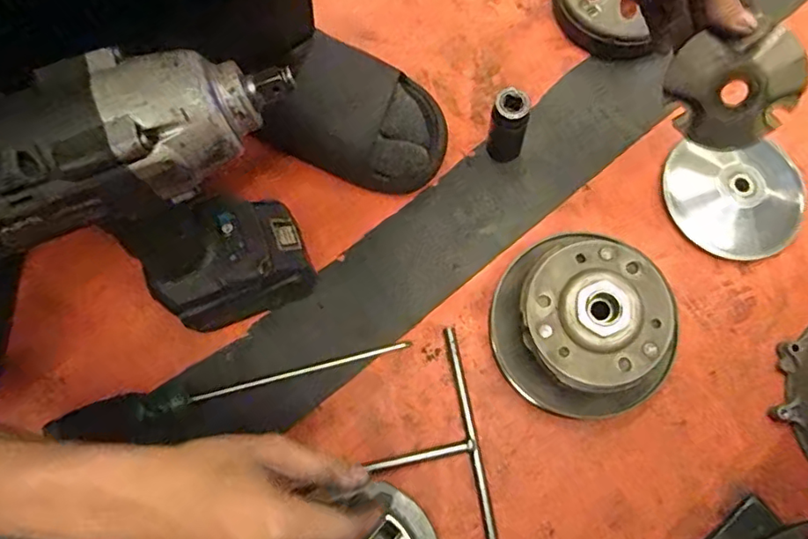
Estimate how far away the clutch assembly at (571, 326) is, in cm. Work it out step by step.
Endpoints: (489, 326), (677, 326)
Physical span ≈ 15.4 cm
Apparent span = 677 − 489 = 188 px
Focal length ≈ 550 px
Distance = focal length × physical span ÷ apparent span = 550 × 15.4 ÷ 188 = 45.1 cm
